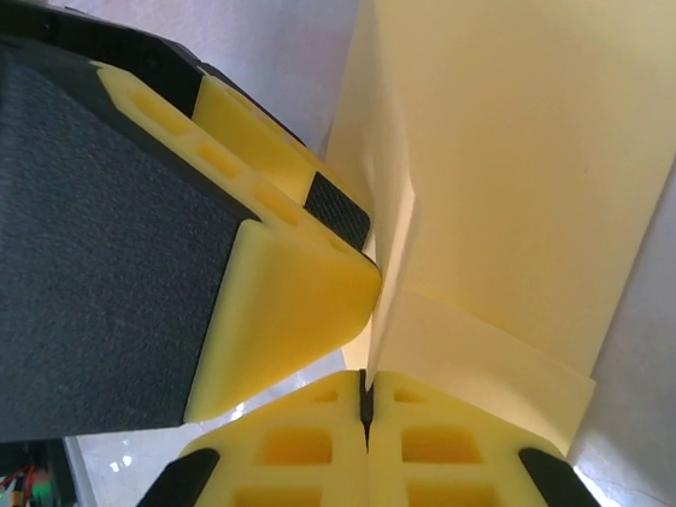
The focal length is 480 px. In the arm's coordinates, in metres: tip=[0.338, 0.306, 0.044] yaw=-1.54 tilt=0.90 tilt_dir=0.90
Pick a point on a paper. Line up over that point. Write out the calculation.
Paper: at (550, 54)
Spot straight below the gripper: (457, 369)
Gap right in the image ≈ 0.027 m
Gap up in the image ≈ 0.070 m
Image right, in the arm's axes = (cos(yaw), sin(yaw)) = (cos(-1.54), sin(-1.54)) = (0.031, -1.000)
Image up, in the arm's axes = (-sin(yaw), cos(yaw)) = (1.000, 0.031)
Move = gap right × image right + gap up × image up = 0.027 × (0.031, -1.000) + 0.070 × (1.000, 0.031) = (0.071, -0.025) m
New position = tip + move = (0.338, 0.306) + (0.071, -0.025) = (0.409, 0.281) m
Length of the move = √(0.071² + (-0.025)²) = 0.075 m
Already lined up (within 0.02 m)? 0.075 ≥ 0.02, so no
